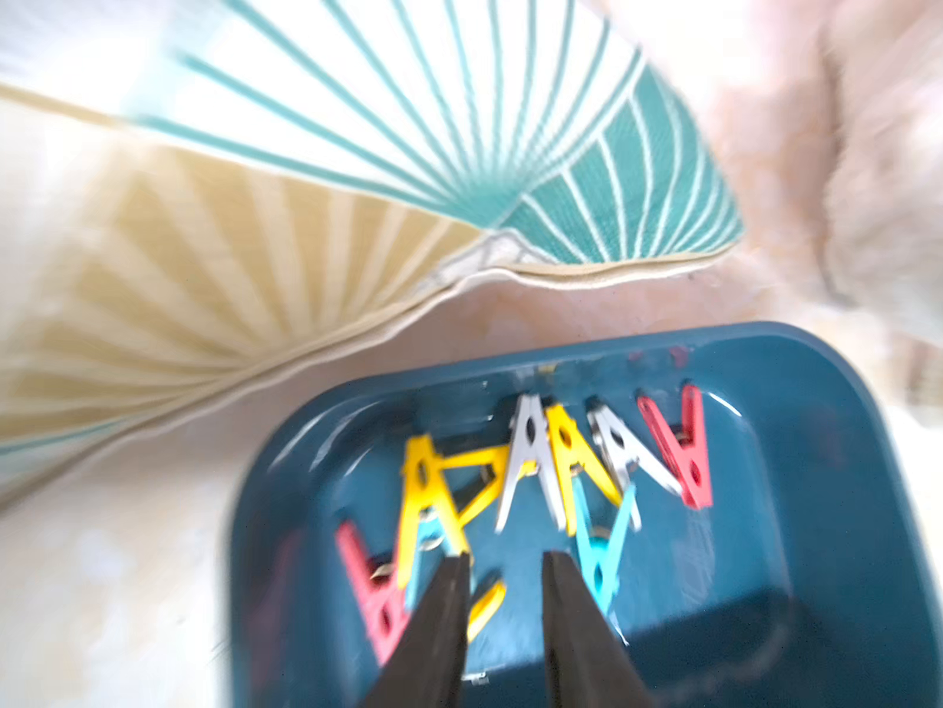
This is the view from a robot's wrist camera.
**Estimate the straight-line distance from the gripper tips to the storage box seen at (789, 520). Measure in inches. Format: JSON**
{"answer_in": 7.4}

